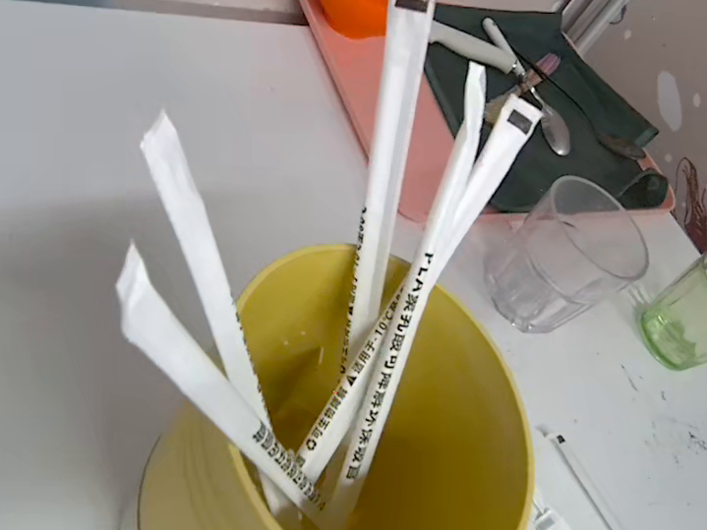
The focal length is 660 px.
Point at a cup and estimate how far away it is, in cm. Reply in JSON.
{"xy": [571, 256], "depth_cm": 43.6}
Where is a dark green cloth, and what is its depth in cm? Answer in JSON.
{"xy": [577, 91], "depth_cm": 74.7}
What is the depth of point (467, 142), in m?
0.235
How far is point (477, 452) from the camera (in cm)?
25.2
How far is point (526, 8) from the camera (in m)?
0.825
